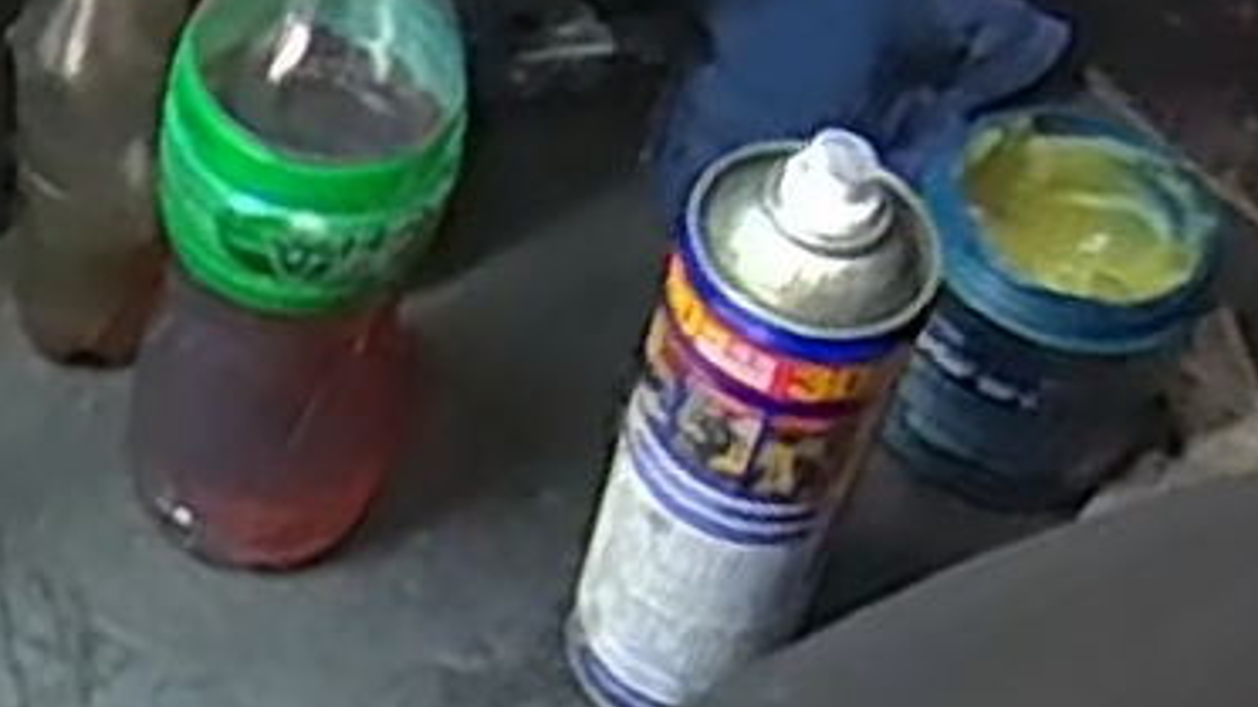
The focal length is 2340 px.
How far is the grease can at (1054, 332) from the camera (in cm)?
77.0
